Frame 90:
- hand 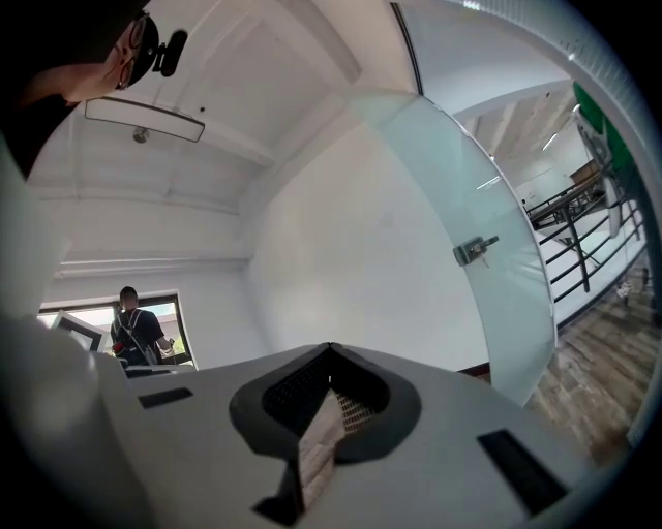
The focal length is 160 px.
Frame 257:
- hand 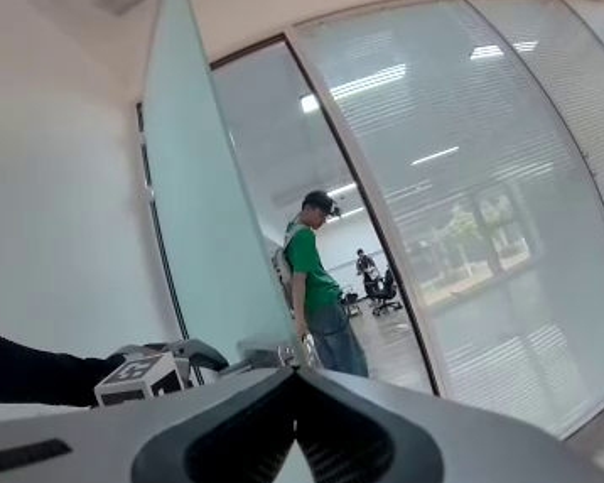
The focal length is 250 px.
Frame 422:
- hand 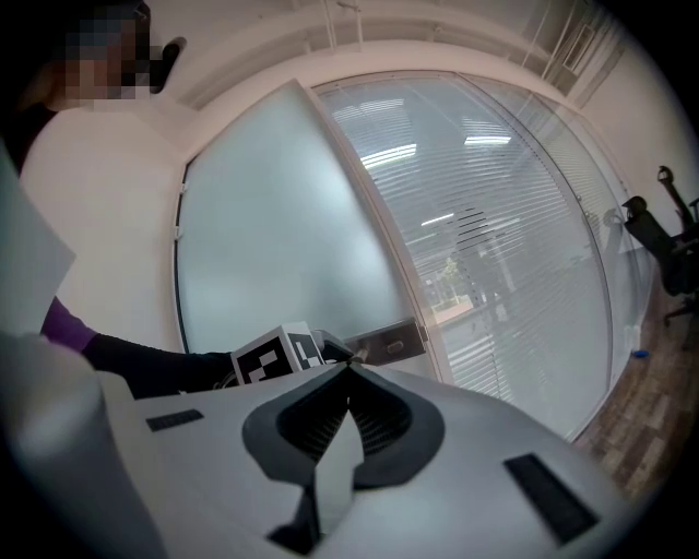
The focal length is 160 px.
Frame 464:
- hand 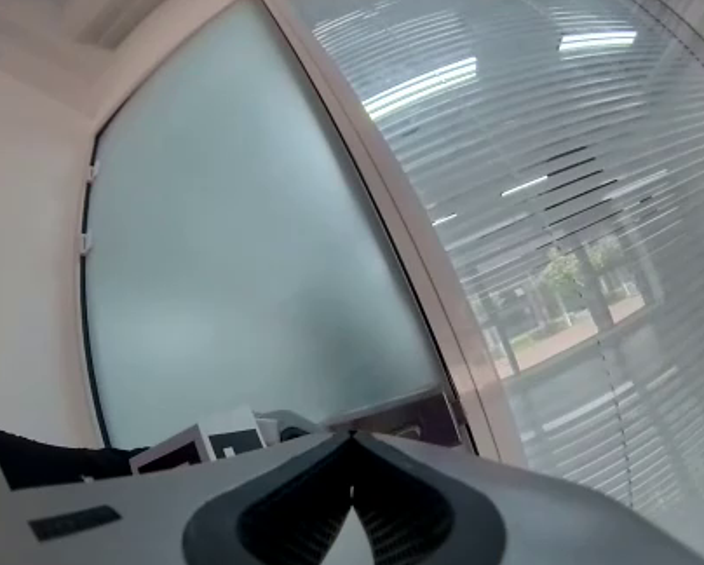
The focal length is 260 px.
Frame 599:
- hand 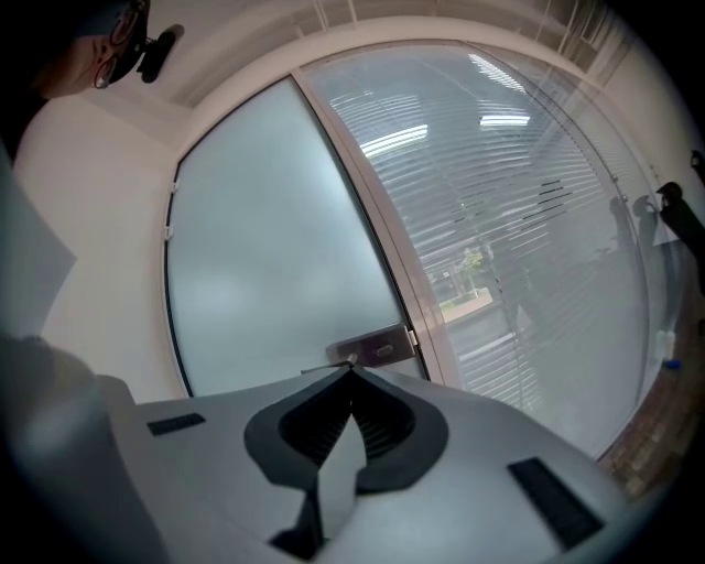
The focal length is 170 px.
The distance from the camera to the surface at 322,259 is 0.4 metres.
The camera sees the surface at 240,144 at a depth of 0.5 metres.
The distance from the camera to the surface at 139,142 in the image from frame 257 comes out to 1.1 metres.
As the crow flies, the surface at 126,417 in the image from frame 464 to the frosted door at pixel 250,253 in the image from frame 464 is 0.6 metres.
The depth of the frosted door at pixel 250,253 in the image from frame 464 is 0.5 metres.
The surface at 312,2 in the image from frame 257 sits 1.1 metres from the camera.
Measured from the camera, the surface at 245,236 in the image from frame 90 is 2.2 metres away.
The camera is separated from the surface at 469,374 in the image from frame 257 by 0.8 metres.
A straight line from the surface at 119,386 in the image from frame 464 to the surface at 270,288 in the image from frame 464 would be 0.6 metres long.
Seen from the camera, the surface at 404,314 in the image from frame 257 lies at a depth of 0.9 metres.
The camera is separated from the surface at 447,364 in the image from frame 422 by 0.4 metres.
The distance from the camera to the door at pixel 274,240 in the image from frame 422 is 0.5 metres.
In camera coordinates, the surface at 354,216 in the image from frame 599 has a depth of 0.4 metres.
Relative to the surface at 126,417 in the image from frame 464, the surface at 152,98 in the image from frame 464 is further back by 0.2 metres.
